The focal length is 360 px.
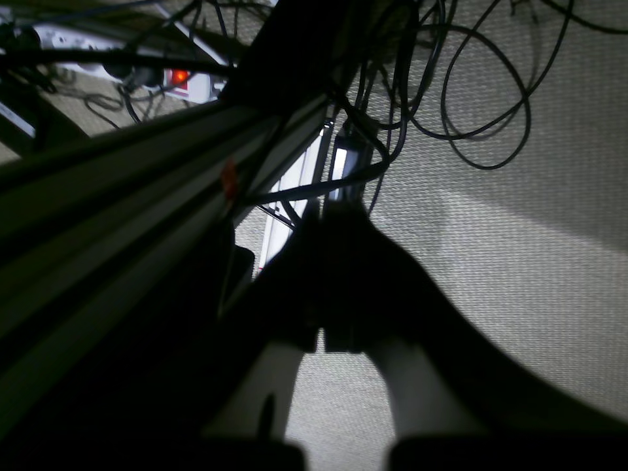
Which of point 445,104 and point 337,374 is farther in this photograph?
point 337,374

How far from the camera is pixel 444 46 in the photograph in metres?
0.476

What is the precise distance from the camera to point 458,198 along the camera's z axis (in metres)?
0.567

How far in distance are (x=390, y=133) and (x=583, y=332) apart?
1.719 ft

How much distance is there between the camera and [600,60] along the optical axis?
1.452 feet

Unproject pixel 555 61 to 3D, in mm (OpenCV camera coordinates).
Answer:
(322, -233, 454)

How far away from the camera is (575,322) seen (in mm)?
630

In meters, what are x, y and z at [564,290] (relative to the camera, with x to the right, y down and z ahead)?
(0.445, 0.098, 0.605)

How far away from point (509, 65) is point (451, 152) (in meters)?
0.137

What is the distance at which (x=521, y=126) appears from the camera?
50.0 cm

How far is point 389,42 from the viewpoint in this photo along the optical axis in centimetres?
48.9

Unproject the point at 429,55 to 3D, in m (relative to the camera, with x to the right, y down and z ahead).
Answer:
(0.160, -0.249, 0.484)

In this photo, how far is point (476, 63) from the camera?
1.567ft

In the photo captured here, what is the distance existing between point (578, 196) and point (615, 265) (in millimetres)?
151

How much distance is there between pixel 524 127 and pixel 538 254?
22.1cm

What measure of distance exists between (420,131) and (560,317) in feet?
1.439

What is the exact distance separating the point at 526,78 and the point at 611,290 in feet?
1.321

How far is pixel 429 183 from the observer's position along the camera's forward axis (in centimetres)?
56.5

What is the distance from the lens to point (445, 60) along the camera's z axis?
0.483 meters

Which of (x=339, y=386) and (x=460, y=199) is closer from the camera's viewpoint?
(x=460, y=199)
